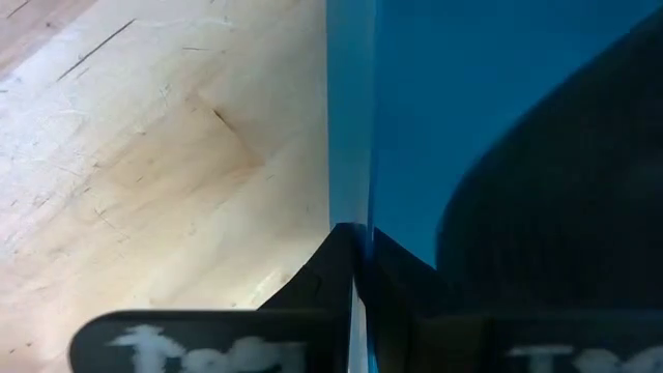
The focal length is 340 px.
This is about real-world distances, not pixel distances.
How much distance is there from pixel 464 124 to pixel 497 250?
76 millimetres

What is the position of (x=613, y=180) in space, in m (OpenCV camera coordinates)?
(0.167, -0.004, 0.195)

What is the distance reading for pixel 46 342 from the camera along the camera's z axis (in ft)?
0.49

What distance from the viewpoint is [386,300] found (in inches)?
2.89

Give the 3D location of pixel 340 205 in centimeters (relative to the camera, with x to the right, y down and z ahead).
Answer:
(0.5, 0.9, 15.7)

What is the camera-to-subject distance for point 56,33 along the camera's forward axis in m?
0.12

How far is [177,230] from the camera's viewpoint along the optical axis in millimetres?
156

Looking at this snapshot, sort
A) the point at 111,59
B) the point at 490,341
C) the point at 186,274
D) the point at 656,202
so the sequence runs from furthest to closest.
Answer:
1. the point at 656,202
2. the point at 186,274
3. the point at 111,59
4. the point at 490,341

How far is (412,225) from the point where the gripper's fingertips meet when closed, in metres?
0.08

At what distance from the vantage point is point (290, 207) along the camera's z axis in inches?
6.76

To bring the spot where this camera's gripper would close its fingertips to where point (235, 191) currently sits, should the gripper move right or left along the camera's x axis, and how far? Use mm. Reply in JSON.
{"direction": "left", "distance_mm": 55}

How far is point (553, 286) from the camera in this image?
7.88 inches

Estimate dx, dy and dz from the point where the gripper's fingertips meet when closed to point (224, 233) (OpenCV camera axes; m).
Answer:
(-0.061, 0.004, 0.055)

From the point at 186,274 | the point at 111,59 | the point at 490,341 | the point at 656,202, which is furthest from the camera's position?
the point at 656,202

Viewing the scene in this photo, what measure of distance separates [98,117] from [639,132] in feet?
0.91

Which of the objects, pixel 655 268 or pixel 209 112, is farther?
pixel 655 268

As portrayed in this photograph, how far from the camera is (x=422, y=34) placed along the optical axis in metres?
0.16

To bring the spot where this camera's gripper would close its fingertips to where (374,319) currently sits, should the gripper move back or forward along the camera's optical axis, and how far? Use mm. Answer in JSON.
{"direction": "back", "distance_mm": 23}

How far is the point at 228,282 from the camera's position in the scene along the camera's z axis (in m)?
0.17

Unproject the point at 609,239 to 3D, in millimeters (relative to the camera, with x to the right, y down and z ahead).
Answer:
(168, 32, 199)

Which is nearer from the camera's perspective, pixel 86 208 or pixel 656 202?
pixel 86 208

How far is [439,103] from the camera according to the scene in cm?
16.9

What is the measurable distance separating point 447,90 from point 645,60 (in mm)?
122

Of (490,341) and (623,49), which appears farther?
(623,49)

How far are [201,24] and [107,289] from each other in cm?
12.5

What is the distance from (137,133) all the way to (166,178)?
22 mm

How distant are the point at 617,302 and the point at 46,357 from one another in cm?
30.7
